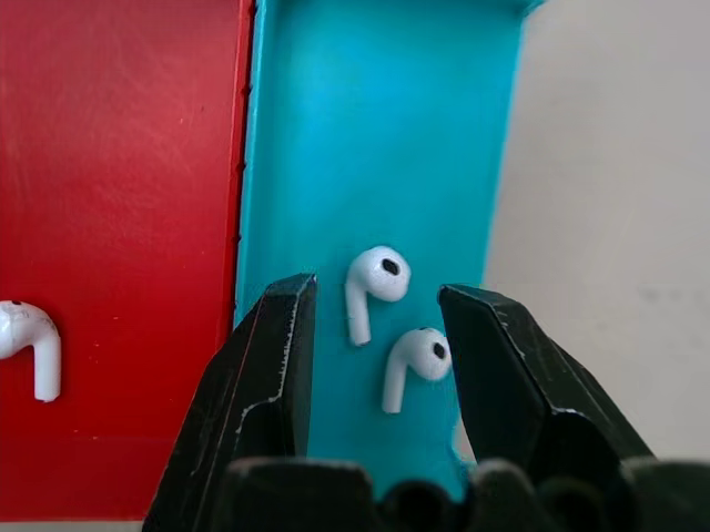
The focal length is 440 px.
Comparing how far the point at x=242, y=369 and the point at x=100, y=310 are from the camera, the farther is the point at x=100, y=310.
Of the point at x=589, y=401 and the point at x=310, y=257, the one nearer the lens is the point at x=589, y=401.
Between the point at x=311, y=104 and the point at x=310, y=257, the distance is 0.04 meters.
